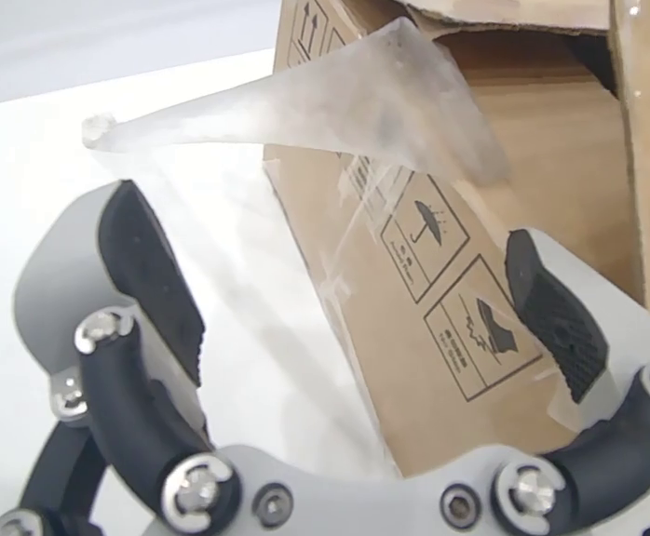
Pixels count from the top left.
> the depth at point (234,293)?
27.3 cm.
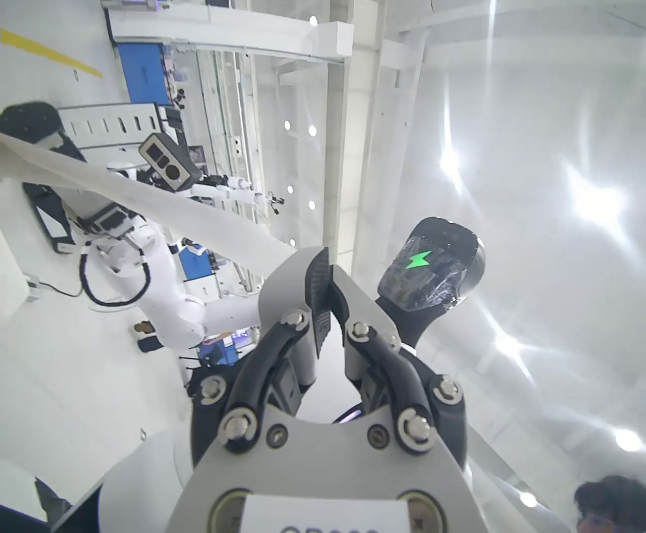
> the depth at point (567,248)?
303.5 cm.
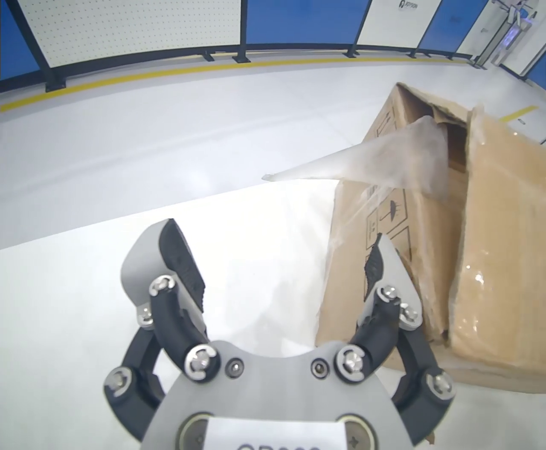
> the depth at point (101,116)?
119.7 cm.
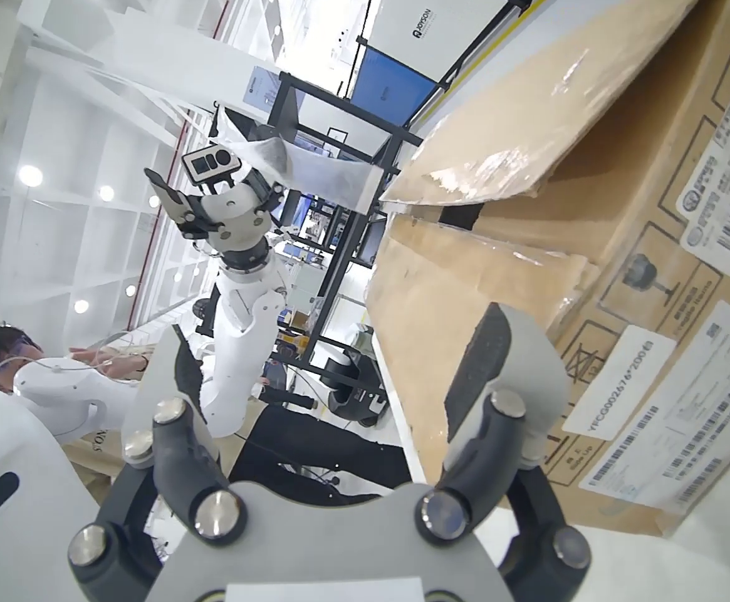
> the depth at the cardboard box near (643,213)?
10.5 cm.
